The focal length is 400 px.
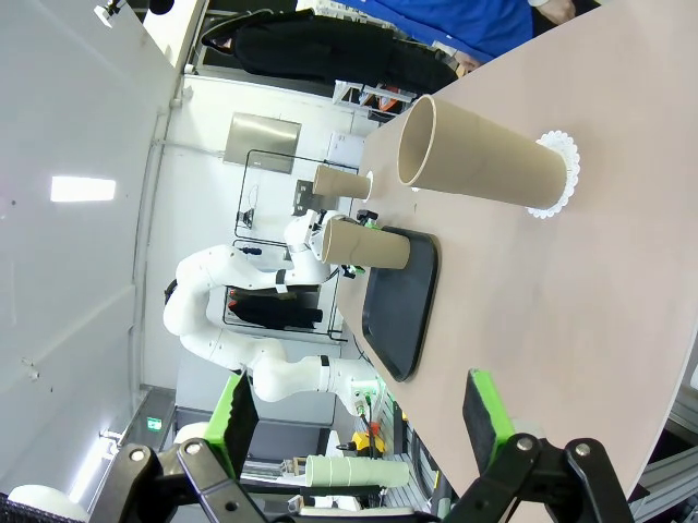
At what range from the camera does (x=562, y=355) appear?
0.332 meters

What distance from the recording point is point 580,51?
0.331 meters

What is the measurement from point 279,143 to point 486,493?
5072mm

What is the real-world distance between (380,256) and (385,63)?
2.056 meters

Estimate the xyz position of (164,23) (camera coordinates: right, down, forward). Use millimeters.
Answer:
(-2458, -3179, 3967)

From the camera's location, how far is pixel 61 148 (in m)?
2.116

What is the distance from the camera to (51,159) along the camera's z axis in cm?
201.4

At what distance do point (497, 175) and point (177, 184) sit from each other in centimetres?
499.2

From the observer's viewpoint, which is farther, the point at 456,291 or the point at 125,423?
the point at 125,423

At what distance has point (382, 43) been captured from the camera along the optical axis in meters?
2.221

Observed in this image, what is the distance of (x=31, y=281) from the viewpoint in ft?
6.444

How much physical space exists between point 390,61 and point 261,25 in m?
0.873

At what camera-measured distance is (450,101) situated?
2.145 feet

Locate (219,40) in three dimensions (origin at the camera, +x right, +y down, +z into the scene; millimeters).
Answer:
(-911, -1544, 2241)

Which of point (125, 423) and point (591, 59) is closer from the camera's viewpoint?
point (591, 59)

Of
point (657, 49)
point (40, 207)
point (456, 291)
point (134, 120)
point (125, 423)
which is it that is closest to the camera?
point (657, 49)

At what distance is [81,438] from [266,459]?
103.36 inches

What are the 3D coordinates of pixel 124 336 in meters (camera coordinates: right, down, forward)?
(-2.746, 0.780, 4.126)

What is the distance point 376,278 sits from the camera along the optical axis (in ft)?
3.050

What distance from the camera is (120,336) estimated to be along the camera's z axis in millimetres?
3895

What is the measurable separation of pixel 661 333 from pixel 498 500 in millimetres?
244

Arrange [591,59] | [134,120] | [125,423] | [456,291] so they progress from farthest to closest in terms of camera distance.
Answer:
[125,423] → [134,120] → [456,291] → [591,59]

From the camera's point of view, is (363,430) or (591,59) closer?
(591,59)
